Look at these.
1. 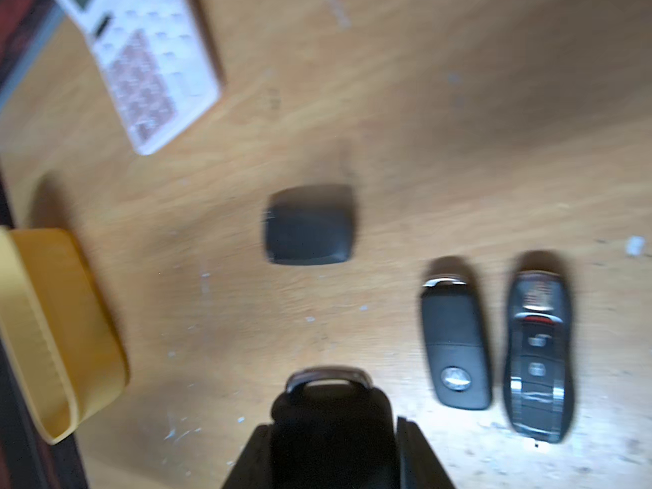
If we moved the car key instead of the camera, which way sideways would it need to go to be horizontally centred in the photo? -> Left
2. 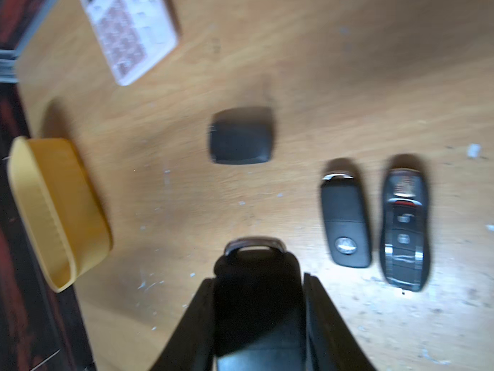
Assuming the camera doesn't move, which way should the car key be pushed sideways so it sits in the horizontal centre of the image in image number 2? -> Left
